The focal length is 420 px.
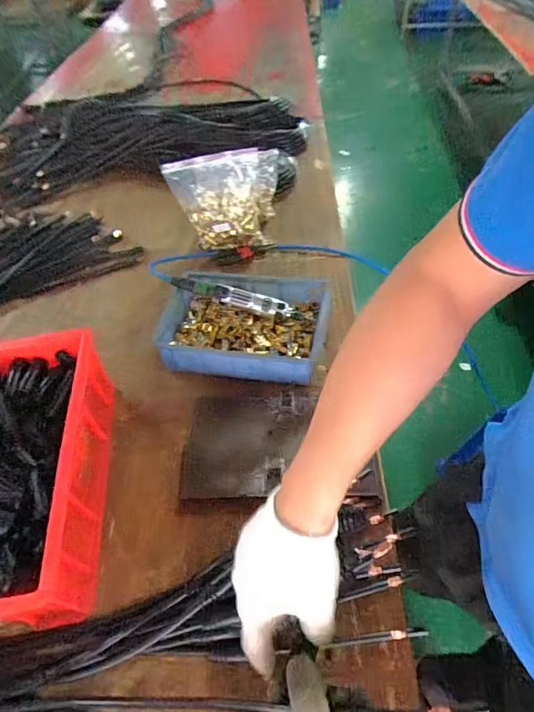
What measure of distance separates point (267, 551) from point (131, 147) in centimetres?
130.1

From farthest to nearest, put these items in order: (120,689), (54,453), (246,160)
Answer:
(246,160) → (54,453) → (120,689)

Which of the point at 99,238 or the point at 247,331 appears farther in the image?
the point at 99,238

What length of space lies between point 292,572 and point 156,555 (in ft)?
1.006

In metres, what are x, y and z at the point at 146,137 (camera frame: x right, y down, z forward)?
(-0.372, -0.671, 1.288)

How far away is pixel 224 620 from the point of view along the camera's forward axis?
500mm

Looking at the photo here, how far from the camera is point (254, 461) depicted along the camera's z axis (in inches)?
25.72

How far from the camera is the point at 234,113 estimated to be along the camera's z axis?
1270 millimetres

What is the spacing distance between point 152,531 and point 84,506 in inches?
4.08

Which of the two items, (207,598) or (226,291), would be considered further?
(226,291)

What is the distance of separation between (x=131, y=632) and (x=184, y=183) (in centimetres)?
79.8

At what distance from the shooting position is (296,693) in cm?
33.2

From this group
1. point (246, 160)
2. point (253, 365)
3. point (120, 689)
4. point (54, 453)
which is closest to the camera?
point (120, 689)

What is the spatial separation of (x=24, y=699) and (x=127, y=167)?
128.7 centimetres

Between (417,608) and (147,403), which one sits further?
(147,403)

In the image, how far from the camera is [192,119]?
1287mm

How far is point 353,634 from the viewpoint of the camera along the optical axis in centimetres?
51.9

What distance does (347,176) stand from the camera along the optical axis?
104.17 inches

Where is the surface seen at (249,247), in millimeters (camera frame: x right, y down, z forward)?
(-41, -260, 1003)

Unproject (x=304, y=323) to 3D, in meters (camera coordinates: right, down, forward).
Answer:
(0.071, -0.062, 0.796)

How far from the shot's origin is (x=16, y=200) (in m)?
1.146

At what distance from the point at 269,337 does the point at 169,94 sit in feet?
4.810

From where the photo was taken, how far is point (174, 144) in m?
1.307
